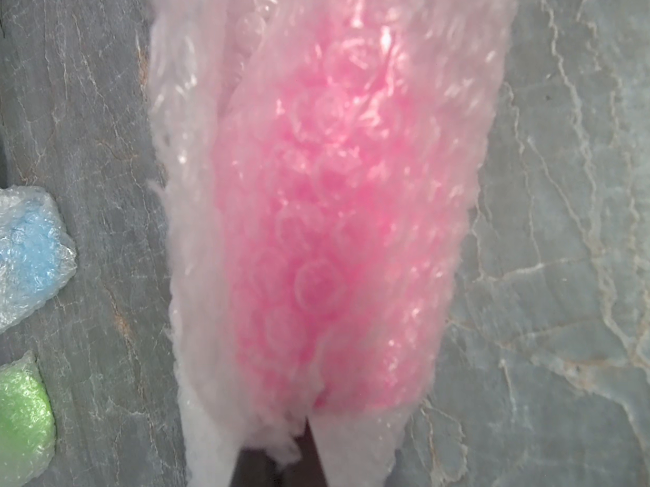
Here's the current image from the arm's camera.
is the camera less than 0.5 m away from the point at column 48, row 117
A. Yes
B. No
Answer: A
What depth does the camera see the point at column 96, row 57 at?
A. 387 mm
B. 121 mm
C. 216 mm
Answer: C
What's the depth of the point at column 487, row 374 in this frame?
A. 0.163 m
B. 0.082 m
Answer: A
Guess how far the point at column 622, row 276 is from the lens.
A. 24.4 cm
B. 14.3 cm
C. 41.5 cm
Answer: B
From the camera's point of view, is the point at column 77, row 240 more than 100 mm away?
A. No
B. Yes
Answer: B
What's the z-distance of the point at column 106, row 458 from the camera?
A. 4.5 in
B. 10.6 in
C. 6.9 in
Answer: B
